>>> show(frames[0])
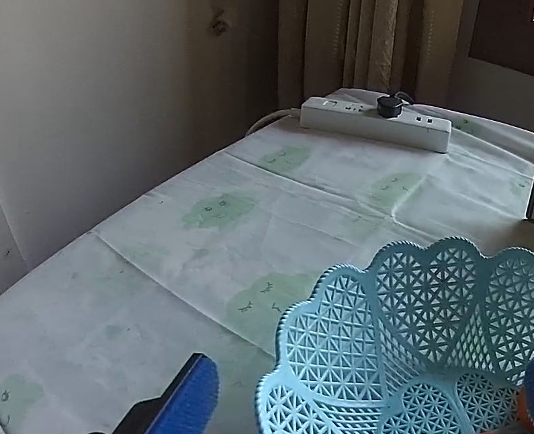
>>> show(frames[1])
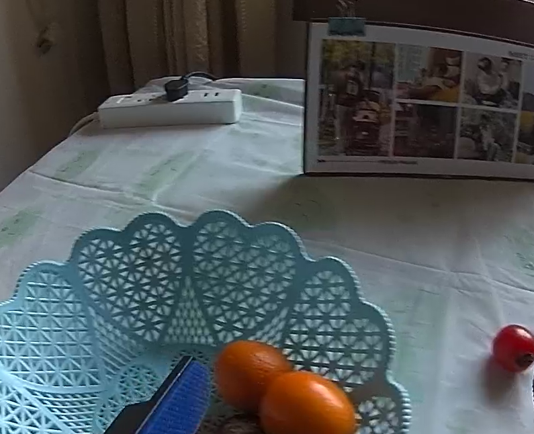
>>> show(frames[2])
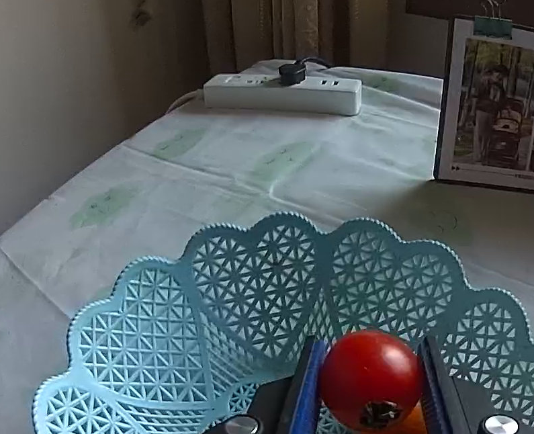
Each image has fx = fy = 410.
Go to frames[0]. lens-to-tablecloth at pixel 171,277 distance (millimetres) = 295
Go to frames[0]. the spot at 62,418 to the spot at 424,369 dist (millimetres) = 216
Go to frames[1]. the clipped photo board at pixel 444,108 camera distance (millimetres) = 350
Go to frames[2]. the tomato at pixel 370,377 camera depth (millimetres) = 93
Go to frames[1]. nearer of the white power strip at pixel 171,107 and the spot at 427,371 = spot at 427,371
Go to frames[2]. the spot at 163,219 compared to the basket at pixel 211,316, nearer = basket at pixel 211,316
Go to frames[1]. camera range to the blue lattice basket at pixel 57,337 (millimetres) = 213
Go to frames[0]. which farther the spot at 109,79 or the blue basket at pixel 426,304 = spot at 109,79
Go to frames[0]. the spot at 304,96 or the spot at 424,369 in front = spot at 424,369
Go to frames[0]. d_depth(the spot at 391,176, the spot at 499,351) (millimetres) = 192
